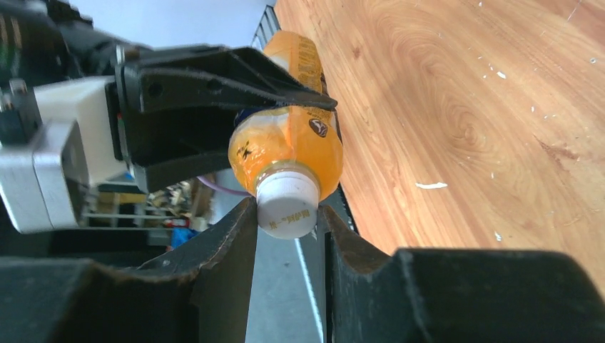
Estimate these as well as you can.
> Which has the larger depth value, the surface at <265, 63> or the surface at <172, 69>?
the surface at <265, 63>
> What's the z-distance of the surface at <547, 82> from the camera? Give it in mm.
approx. 211 mm
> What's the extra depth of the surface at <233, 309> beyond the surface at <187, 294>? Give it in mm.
approx. 39 mm
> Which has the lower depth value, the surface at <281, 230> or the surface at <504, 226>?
the surface at <281, 230>
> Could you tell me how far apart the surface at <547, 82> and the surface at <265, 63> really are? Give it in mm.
approx. 197 mm
